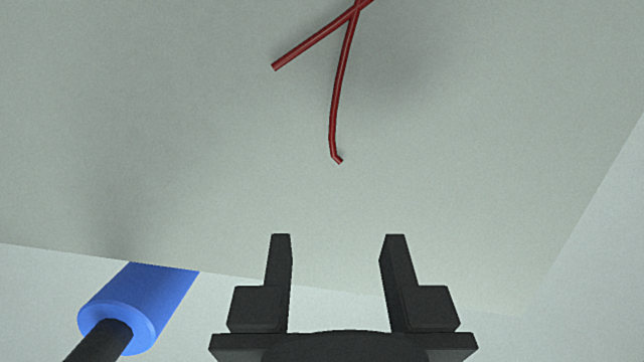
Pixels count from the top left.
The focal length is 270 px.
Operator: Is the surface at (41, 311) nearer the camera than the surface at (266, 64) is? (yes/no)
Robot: no
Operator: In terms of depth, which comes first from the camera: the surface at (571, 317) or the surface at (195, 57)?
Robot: the surface at (195, 57)
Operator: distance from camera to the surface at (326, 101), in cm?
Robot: ~23.0 centimeters
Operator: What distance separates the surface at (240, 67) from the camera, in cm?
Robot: ~22.2 centimeters
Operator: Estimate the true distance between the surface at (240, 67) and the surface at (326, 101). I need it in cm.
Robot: ~7.5 centimeters
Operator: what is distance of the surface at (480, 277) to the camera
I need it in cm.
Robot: ~29.6 centimeters
